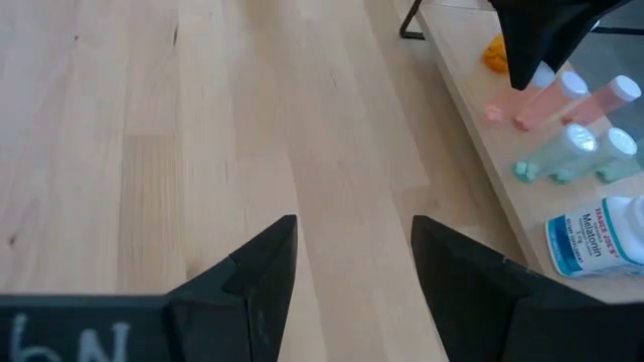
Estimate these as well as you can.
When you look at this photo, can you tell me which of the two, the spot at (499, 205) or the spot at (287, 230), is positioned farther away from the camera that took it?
the spot at (499, 205)

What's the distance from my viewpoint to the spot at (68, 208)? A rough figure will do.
0.24 m

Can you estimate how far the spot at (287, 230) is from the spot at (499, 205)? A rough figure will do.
0.32 m

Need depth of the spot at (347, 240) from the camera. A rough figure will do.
0.29 m

